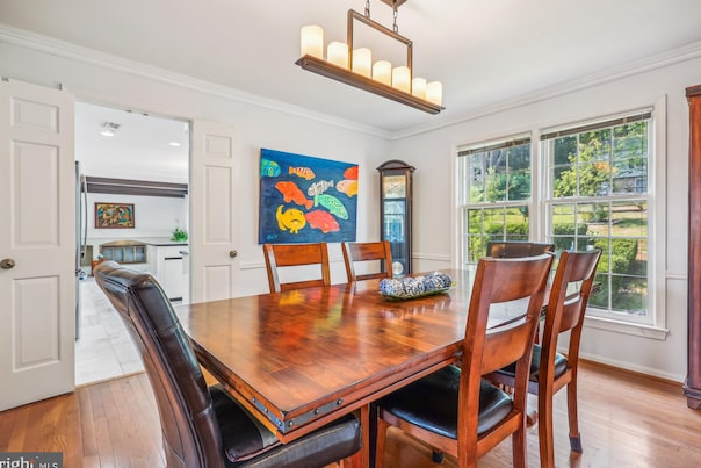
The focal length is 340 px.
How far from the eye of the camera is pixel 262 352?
3.33 ft

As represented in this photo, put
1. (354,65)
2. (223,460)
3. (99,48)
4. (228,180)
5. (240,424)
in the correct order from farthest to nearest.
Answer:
(228,180)
(99,48)
(354,65)
(240,424)
(223,460)

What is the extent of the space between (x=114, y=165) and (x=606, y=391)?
854cm

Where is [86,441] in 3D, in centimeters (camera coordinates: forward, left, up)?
(193, 148, -117)

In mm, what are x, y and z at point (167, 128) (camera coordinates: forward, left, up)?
(4444, 2391, 1386)

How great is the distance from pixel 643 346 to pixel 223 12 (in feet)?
12.8

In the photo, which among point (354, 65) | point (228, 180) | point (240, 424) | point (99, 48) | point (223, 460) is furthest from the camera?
point (228, 180)

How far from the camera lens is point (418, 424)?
1223 millimetres

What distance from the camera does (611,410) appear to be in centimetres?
218

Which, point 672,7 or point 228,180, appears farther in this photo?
point 228,180

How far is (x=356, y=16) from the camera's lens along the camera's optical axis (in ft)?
5.68

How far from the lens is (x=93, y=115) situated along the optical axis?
3971 millimetres

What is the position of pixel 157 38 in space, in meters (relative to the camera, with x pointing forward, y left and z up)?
(2.37, 1.35, 1.36)

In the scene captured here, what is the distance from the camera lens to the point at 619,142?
2.82m

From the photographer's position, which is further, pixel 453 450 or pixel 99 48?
pixel 99 48

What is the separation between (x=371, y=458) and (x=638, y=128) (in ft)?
10.4

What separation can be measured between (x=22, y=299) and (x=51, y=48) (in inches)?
69.2

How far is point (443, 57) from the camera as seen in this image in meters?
2.59

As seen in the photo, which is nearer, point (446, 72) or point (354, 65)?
point (354, 65)

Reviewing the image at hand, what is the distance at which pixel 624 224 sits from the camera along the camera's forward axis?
9.19 feet

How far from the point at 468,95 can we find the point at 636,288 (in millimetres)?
2232

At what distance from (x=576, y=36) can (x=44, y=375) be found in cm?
434

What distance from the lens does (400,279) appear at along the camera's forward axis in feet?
6.55
